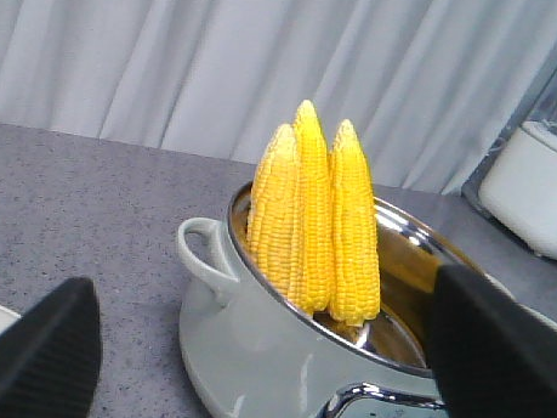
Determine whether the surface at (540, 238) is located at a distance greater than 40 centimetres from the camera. yes
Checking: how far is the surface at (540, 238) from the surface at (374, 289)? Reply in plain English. From the surface at (540, 238) to the surface at (374, 289) it is 56.7 centimetres.
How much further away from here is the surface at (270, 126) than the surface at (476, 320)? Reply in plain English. The difference in camera distance, the surface at (270, 126) minus the surface at (476, 320), is 77.0 centimetres.
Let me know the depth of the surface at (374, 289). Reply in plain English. The image puts the surface at (374, 289) at a depth of 51.0 centimetres.
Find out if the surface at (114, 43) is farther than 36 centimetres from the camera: yes
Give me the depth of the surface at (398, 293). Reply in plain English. The distance from the camera to the surface at (398, 293) comes out to 56.3 centimetres.
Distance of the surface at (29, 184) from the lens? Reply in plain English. The depth at the surface at (29, 184) is 62.8 centimetres.
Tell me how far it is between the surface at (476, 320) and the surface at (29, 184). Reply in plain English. Taking depth into account, the surface at (476, 320) and the surface at (29, 184) are 60.5 centimetres apart.
